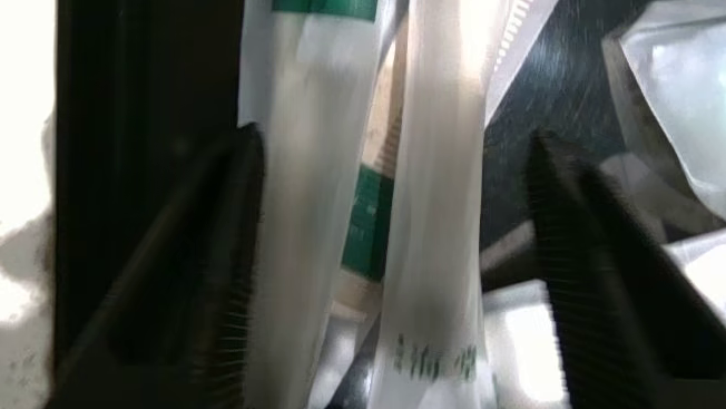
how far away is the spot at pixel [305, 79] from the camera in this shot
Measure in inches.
Approximately 7.0in.
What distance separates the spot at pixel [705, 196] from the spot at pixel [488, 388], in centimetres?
The distance is about 7.3cm.
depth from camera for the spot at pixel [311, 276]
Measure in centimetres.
19.1cm or so.
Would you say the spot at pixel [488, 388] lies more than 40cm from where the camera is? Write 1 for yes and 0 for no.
0
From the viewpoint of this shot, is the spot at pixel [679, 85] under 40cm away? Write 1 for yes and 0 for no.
1
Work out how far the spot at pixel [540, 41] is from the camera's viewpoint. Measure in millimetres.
Maybe 190mm.
